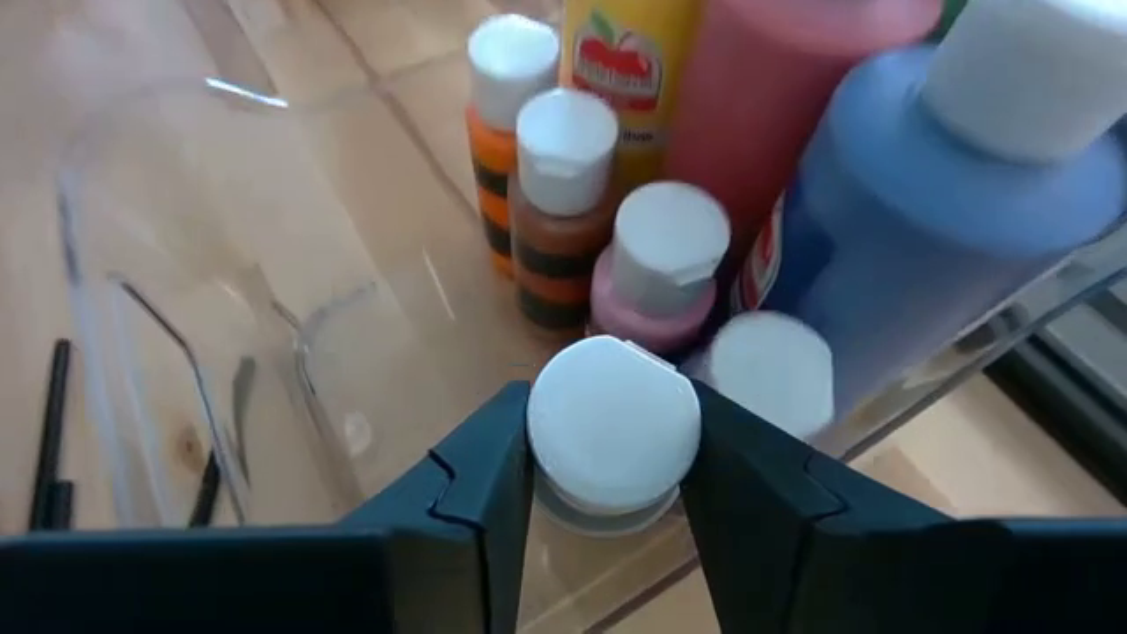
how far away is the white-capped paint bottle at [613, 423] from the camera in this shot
3.4 in
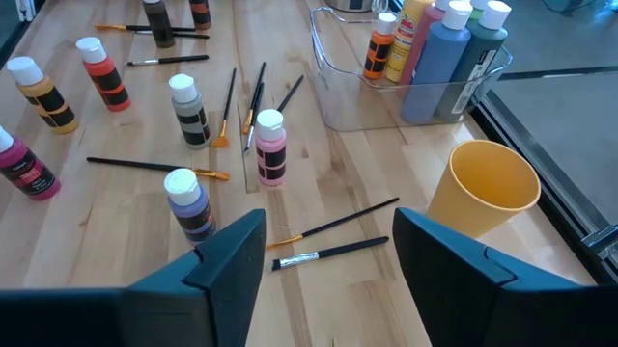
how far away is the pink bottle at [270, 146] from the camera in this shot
13.1 in
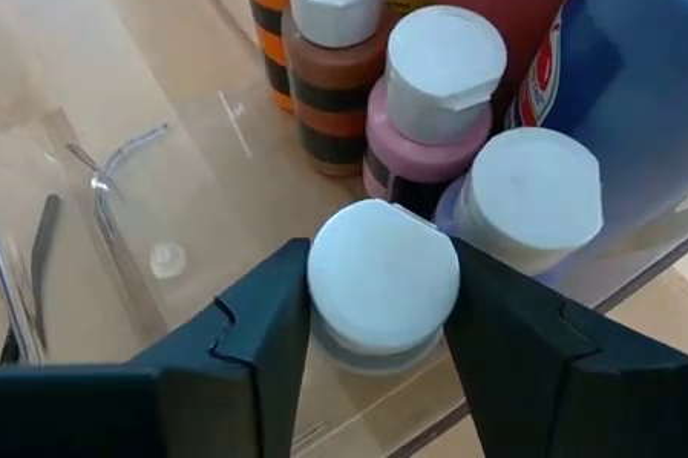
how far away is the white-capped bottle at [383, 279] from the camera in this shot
3.4 in
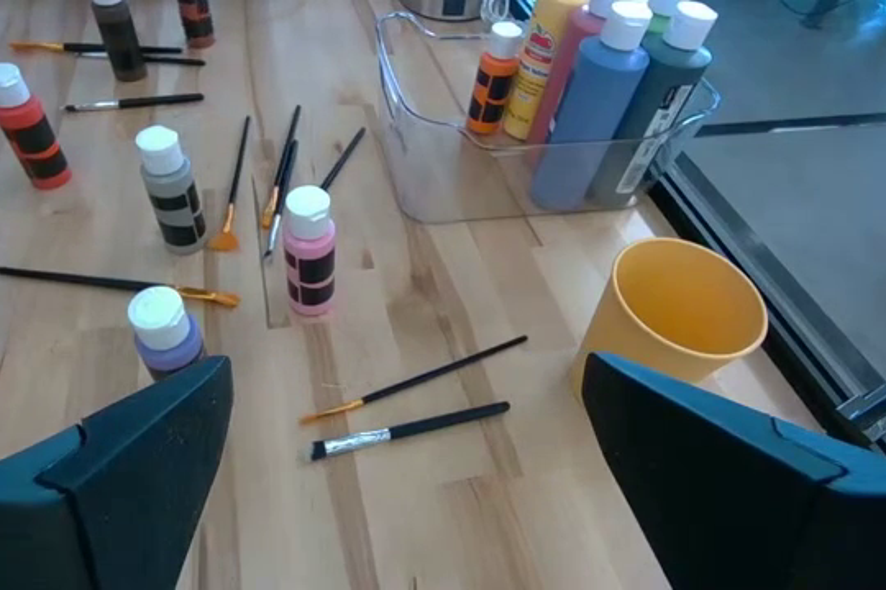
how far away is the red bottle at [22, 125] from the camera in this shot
16.0 in
